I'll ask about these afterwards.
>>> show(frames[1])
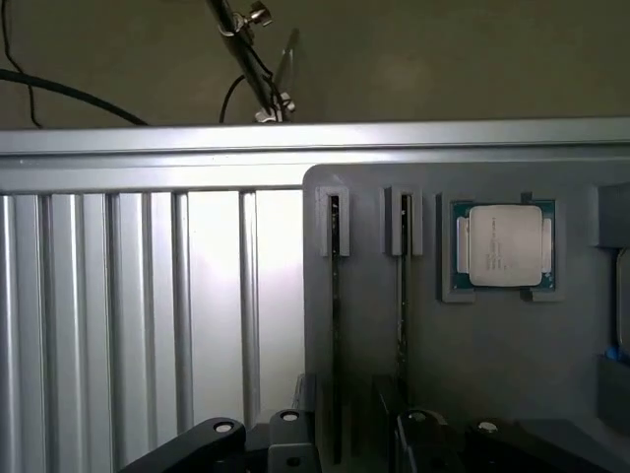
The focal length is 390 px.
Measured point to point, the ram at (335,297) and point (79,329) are 15.2 cm apart.
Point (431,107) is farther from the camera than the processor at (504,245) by 87.4 cm.
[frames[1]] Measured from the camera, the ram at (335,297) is 21.0 cm away.
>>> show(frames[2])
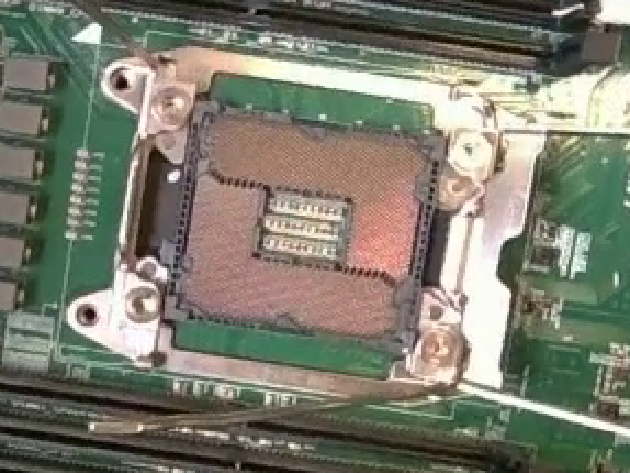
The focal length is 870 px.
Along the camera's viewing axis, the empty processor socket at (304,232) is 20.7 cm out.
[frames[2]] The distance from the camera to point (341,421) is 21.0 cm.
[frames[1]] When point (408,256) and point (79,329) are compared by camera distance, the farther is point (79,329).
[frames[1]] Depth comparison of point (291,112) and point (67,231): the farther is point (291,112).
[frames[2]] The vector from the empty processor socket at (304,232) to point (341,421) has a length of 4.6 cm.
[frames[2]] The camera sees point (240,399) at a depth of 20.7 cm.
